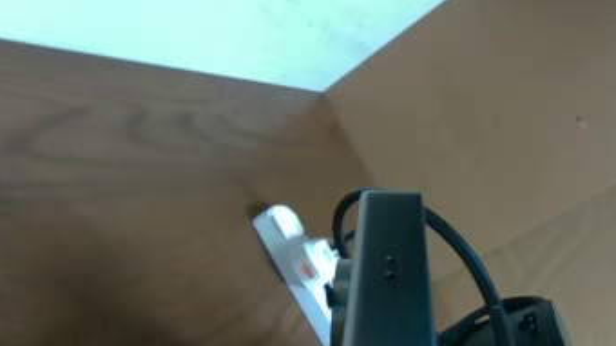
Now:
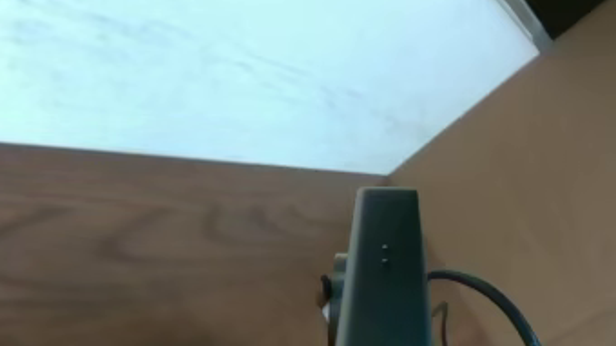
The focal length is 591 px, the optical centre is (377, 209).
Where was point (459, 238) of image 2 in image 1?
[393, 158]
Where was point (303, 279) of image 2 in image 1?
[235, 191]
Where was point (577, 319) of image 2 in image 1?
[502, 240]
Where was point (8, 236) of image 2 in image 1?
out of view
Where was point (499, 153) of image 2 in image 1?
[436, 74]
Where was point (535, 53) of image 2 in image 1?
out of view
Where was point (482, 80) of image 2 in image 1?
out of view
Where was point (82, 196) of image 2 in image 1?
out of view
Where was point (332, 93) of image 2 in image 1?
out of view
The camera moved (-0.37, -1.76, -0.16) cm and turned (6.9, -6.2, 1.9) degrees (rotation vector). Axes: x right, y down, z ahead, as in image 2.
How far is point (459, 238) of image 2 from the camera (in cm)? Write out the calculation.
Same point in image 1: (393, 158)
Lens distortion: small
With the camera's turn undone = (393, 158) rotated by (-6.9, 6.2, -1.9) degrees = (457, 228)
Parallax in y = 228 − 238 = -10 px
Pixels from centre = 228 − 209 = 19 px
Depth = (focal length × move down − pixels from centre × move ahead) / parallax = (591 × (-1.76) − 19 × (-0.16)) / (-10) = (-1040.16 − (-3.04)) / (-10) = -1037.12 / (-10) = 103.7 cm
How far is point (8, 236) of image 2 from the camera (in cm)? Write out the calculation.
Same point in image 1: out of view, so can't triangulate
Depth by eye ≈ 42.3 cm
